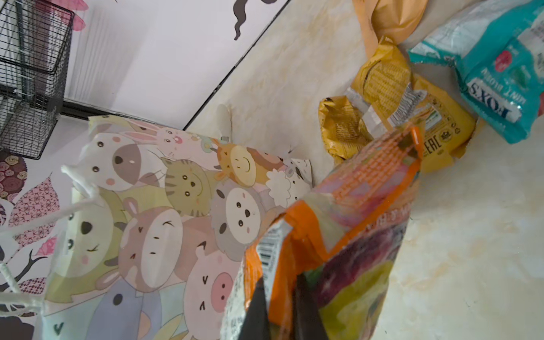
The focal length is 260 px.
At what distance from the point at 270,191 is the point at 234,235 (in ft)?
0.220

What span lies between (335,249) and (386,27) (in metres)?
0.263

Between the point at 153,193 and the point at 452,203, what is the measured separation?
25.1 cm

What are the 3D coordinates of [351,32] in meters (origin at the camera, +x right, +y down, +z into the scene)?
(0.113, -0.184, 0.343)

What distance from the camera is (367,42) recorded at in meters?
0.309

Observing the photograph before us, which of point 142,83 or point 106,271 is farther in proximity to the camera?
point 142,83

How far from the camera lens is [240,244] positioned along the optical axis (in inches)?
9.44

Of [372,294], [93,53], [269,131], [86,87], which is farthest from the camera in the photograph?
[86,87]

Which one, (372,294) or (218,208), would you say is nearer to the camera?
(372,294)

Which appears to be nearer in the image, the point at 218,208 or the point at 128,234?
the point at 128,234

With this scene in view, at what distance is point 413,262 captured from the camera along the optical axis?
9.58 inches

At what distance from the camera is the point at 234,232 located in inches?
9.41

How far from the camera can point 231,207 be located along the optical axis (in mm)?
247

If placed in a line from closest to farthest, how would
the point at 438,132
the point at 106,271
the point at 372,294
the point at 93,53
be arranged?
the point at 372,294
the point at 106,271
the point at 438,132
the point at 93,53

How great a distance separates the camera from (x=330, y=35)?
377 mm

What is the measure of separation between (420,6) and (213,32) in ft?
1.609

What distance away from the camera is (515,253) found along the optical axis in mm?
187

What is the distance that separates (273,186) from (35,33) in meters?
0.622

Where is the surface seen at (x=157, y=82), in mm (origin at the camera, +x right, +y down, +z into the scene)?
(-328, -240, 731)

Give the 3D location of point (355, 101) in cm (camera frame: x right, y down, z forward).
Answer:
(10.5, -8.2, 31.3)

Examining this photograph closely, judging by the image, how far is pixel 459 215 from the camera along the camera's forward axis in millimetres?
218

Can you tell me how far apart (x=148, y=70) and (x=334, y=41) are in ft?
1.783

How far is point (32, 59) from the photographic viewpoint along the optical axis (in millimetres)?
583
